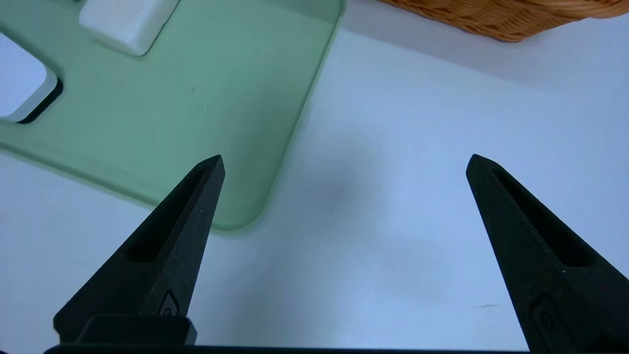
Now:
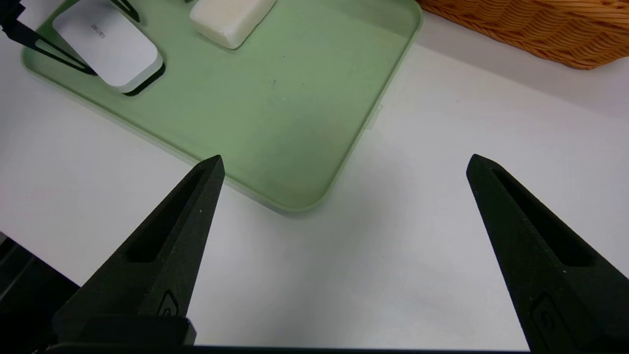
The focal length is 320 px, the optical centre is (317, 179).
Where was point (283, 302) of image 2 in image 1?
[233, 328]
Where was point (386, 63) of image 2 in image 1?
[313, 54]
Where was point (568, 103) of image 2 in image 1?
[499, 79]
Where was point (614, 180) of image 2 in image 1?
[545, 154]
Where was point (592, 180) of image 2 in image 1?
[525, 157]
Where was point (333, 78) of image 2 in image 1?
[258, 78]
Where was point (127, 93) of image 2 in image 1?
[20, 122]
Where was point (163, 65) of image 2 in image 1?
[59, 82]
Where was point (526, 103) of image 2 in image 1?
[458, 83]
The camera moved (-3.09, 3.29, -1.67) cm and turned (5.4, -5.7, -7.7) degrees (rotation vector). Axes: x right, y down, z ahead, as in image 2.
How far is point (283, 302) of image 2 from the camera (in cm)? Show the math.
Match in image 1: (233, 328)
Lens distortion: small
Without the rotation = (233, 328) rotated by (-5.4, 5.7, 7.7) degrees = (242, 351)
Disparity in y = 351 - 302 = 49 px
Pixels from centre = 351 - 179 = 172 px
Depth = (focal length × move down - pixels from centre × move ahead) / disparity = (320 × 3.29 - 172 × (-1.67)) / 49 = (1052.8 - (-287.24)) / 49 = 1340.04 / 49 = 27.3 cm
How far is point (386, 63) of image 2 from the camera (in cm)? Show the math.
Match in image 1: (313, 54)
Lens distortion: small
Without the rotation = (313, 54) rotated by (-5.4, 5.7, 7.7) degrees = (359, 90)
Disparity in x = 359 - 386 = -27 px
Pixels from centre = 359 - 317 = 42 px
Depth = (focal length × move right - pixels from centre × move ahead) / disparity = (320 × (-3.09) - 42 × (-1.67)) / (-27) = (-988.8 - (-70.14)) / (-27) = -918.66 / (-27) = 34.0 cm
